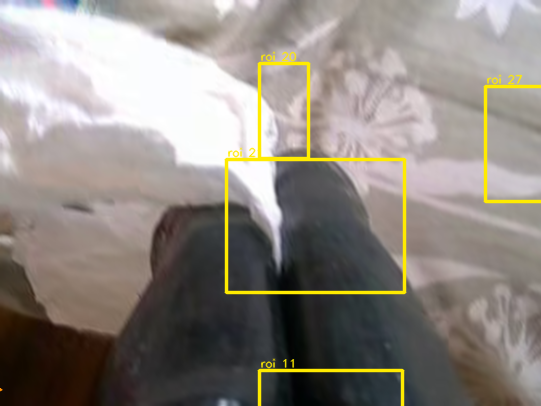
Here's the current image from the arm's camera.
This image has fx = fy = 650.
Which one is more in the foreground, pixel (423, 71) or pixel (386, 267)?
That would be pixel (386, 267).
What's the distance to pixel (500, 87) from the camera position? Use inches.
I'd estimate 10.7 in.
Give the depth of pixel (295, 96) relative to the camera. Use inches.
Roughly 10.4 in.
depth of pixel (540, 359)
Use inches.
Estimated at 11.0 in.
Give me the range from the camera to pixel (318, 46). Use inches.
The camera is 10.5 in from pixel (318, 46).
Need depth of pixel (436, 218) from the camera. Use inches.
10.5 in, roughly.
